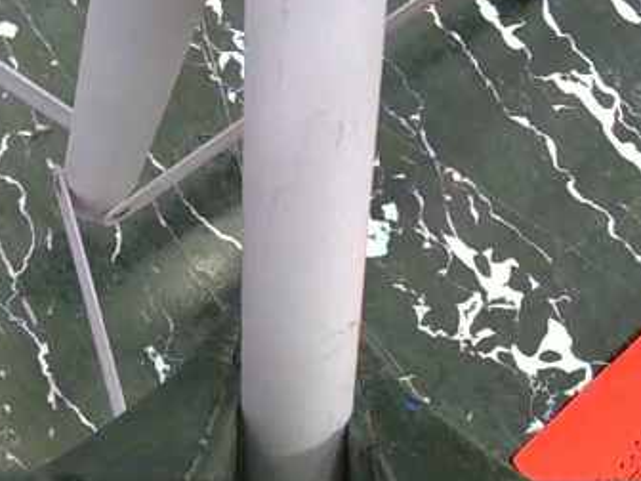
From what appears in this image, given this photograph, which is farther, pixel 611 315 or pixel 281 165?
pixel 611 315

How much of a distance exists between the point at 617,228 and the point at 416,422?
0.28 m

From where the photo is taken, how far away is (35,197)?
0.27 metres

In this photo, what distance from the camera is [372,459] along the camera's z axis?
83 millimetres

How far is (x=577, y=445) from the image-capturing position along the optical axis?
305mm

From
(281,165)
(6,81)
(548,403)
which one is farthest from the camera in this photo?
(548,403)

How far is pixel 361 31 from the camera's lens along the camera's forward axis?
0.236 ft

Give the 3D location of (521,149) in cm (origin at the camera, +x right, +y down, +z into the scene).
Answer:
(8.2, -3.7, 33.9)

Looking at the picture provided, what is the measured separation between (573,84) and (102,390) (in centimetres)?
23.6

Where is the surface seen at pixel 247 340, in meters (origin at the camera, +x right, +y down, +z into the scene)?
(-0.008, 0.011, 0.088)

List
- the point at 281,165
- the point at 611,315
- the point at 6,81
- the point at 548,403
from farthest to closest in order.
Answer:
the point at 611,315, the point at 548,403, the point at 6,81, the point at 281,165

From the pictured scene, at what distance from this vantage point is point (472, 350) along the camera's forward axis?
304 millimetres

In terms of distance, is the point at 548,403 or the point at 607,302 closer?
the point at 548,403

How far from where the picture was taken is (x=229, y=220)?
0.29 metres

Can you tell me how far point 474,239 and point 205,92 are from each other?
11.6 centimetres

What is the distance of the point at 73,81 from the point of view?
28.2 centimetres

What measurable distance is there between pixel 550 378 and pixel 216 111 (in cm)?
15.9

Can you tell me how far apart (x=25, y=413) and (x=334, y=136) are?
202mm

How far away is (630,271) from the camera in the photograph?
340 millimetres

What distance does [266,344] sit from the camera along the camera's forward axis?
0.09m

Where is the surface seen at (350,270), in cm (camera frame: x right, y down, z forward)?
(0.3, 0.3, 8.2)
